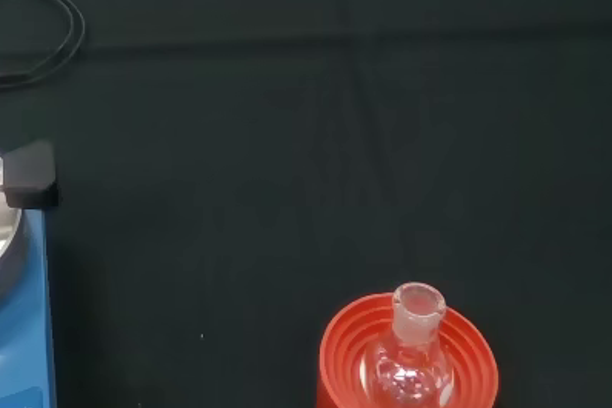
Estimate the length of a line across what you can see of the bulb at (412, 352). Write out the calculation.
Actual size: about 4.3 cm
Opposite edges: (362, 358), (441, 349)
Size in pixels = sqrt((441 - 362)^2 + (358 - 349)^2) = 80 px
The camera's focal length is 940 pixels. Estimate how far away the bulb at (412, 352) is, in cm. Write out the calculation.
Depth = focal length * actual size / size in pixels = 940 * 4.3 / 80 = 50.5 cm
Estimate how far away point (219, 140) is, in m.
0.713
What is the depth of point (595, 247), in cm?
62.9
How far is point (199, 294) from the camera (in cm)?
60.5
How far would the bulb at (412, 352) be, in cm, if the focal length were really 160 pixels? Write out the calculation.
Depth = focal length * actual size / size in pixels = 160 * 4.3 / 80 = 8.6 cm
